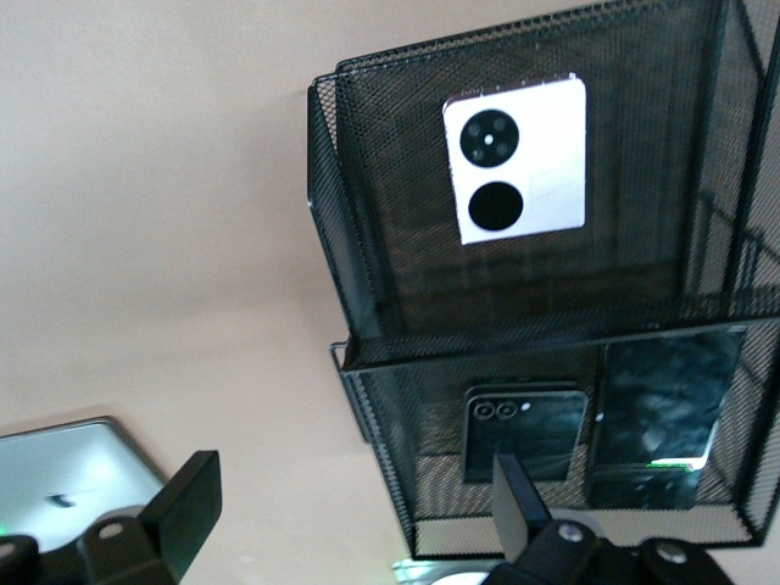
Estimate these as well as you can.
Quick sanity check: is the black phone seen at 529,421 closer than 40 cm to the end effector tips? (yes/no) yes
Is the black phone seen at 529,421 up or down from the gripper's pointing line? down
